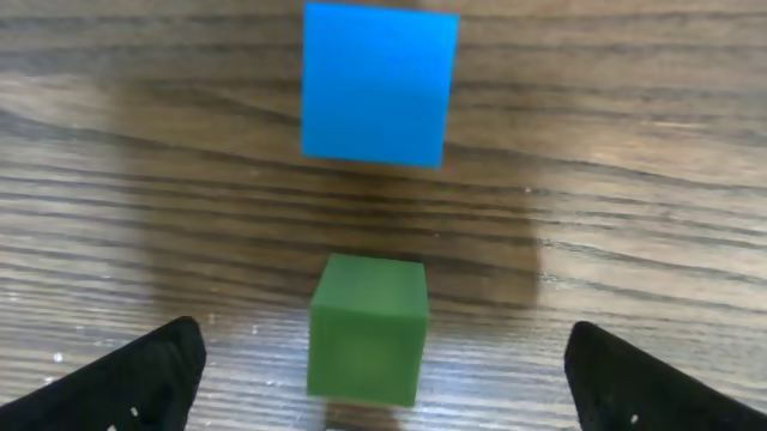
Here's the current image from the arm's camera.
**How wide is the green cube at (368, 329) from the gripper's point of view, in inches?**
1.1 in

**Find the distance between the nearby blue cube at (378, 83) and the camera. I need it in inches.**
2.9 in

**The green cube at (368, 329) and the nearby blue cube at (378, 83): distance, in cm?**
5.3 cm

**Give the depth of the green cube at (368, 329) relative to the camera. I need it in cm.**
8.9 cm

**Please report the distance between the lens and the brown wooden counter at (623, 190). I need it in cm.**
10.2 cm

